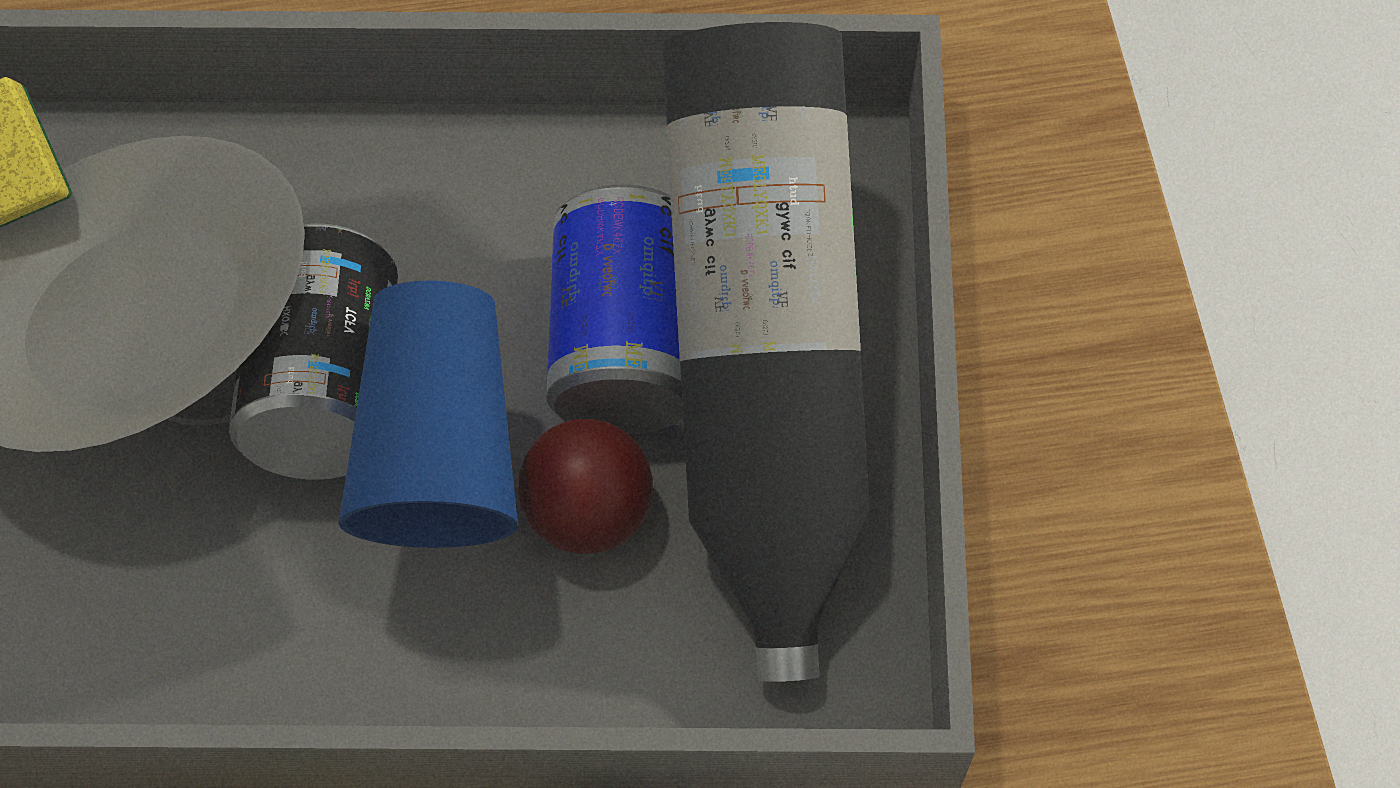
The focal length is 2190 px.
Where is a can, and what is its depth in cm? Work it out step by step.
Position in the image: (614, 310)
Opposite edges: (602, 186), (616, 425)
Span in pixels = √((616 − 602)² + (425 − 186)²) = 239 px
True span ≈ 12.1 cm
Distance from the camera = focal length × true span ÷ span in pixels = 2190 × 12.1 ÷ 239 = 110.9 cm
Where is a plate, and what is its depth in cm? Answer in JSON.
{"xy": [140, 288], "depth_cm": 110.8}
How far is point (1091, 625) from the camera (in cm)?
109.0
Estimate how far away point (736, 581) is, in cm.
104.6
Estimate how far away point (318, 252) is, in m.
1.082
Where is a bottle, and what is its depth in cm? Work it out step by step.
Position in the image: (768, 321)
Opposite edges: (751, 23), (788, 680)
Span in pixels = √((788 − 751)² + (680 − 23)²) = 658 px
True span ≈ 31.2 cm
Distance from the camera = focal length × true span ÷ span in pixels = 2190 × 31.2 ÷ 658 = 103.8 cm
